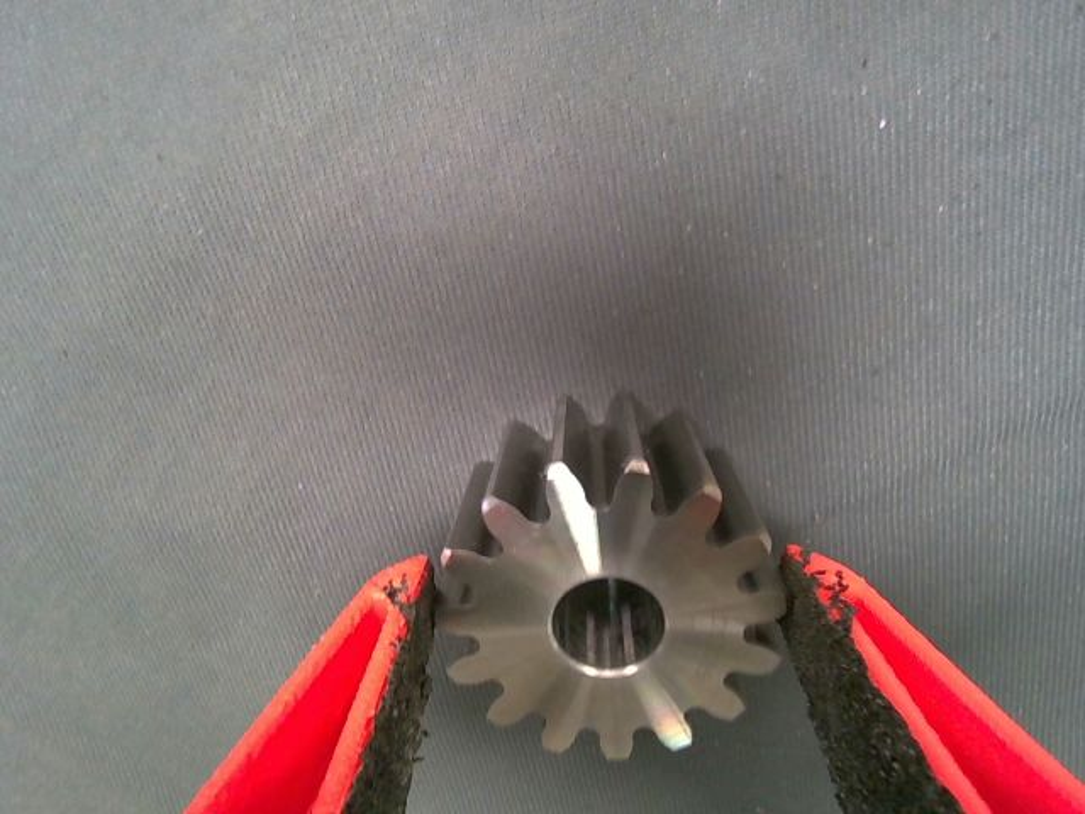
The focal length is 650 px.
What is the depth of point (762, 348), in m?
0.10
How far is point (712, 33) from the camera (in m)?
0.09
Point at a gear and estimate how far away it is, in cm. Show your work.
Location: (560, 585)
Edge pixels: (442, 566), (781, 587)
Size in the image = √((781 − 442)² + (587 − 566)²) = 340 px
Real size ≈ 4.3 cm
Distance = focal length × real size ÷ size in the image = 650 × 4.3 ÷ 340 = 8.2 cm
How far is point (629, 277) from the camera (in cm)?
9.9
